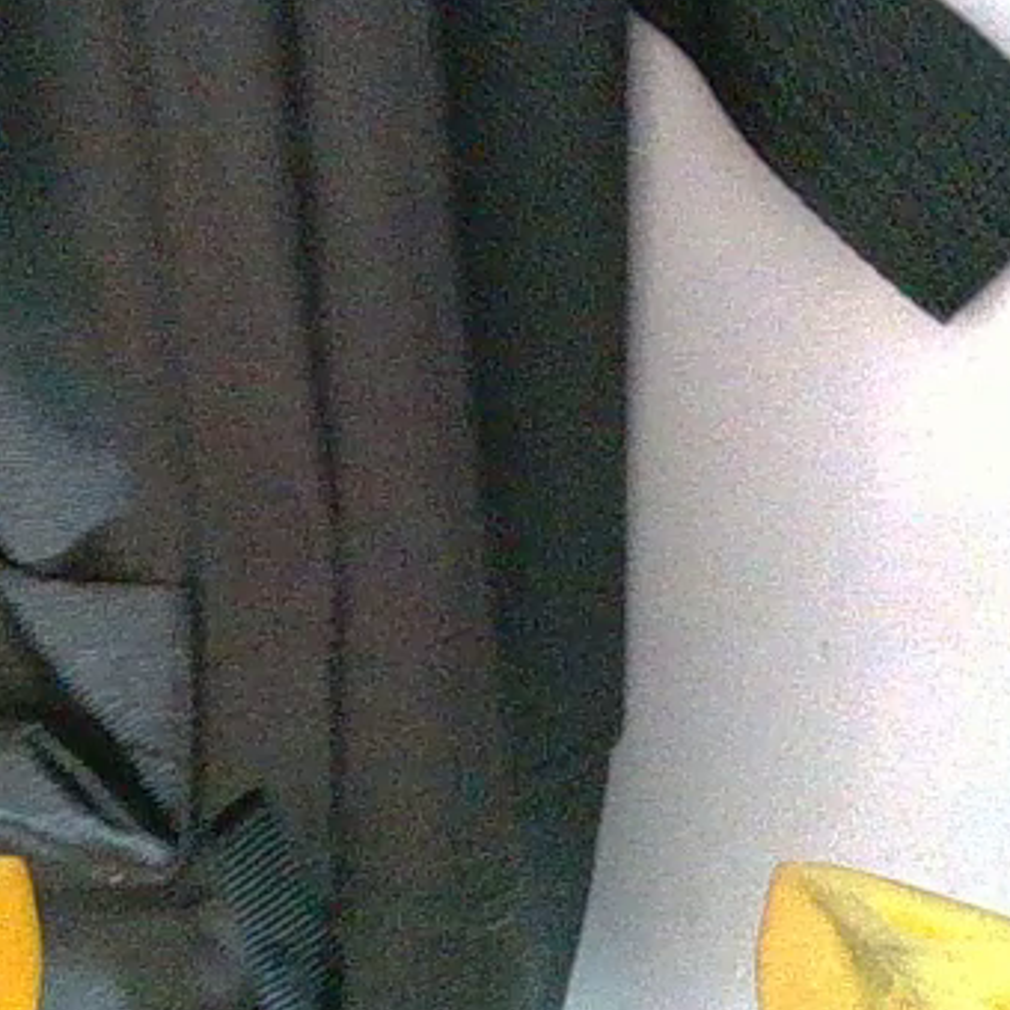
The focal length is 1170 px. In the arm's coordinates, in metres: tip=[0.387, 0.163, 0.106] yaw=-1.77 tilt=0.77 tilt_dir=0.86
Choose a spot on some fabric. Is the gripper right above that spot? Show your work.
Fabric: pixel (54, 218)
Spot straight below the gripper: (816, 685)
Offset right in the picture ≈ -0.076 m
Offset up in the picture ≈ 0.063 m
Picture right, in the arm's axes = (cos(yaw), sin(yaw)) = (cos(-1.77), sin(-1.77)) = (-0.198, -0.980)
Picture up, in the arm's axes = (-sin(yaw), cos(yaw)) = (0.980, -0.198)
Move = offset right × picture right + offset up × picture up = -0.076 × (-0.198, -0.980) + 0.063 × (0.980, -0.198) = (0.077, 0.062) m
New position = tip + move = (0.387, 0.163) + (0.077, 0.062) = (0.464, 0.225) m
Distance to move = √(0.077² + 0.062²) = 0.099 m
Lined up (within 0.02 m)? 0.099 ≥ 0.02, so no
